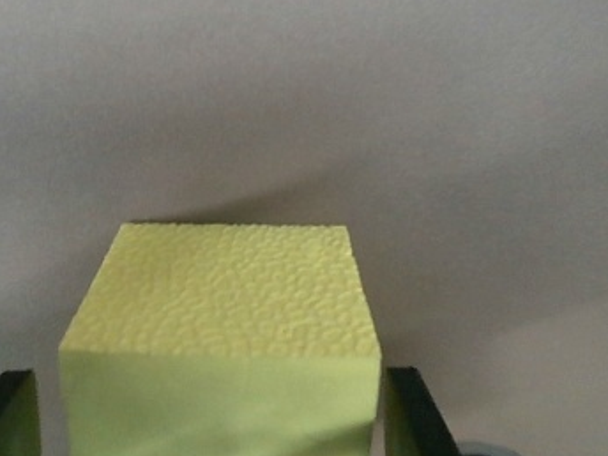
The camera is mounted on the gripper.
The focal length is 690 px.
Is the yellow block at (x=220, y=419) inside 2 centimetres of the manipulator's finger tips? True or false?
false
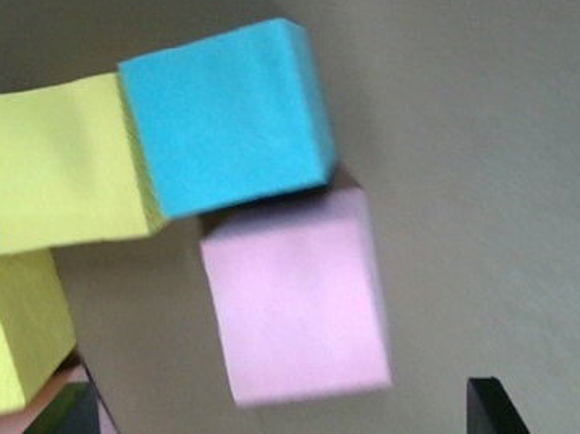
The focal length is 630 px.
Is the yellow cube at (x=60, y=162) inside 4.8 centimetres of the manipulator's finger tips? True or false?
false
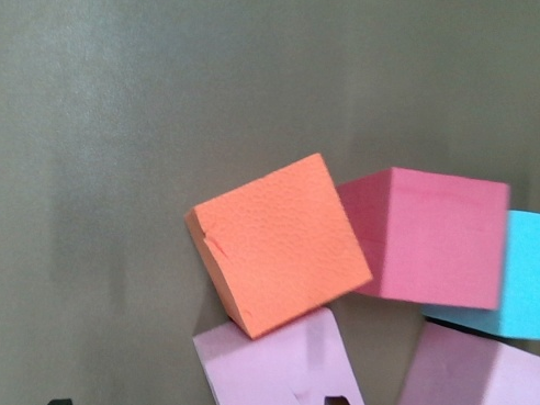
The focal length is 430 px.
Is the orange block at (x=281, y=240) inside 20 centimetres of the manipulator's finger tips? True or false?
true
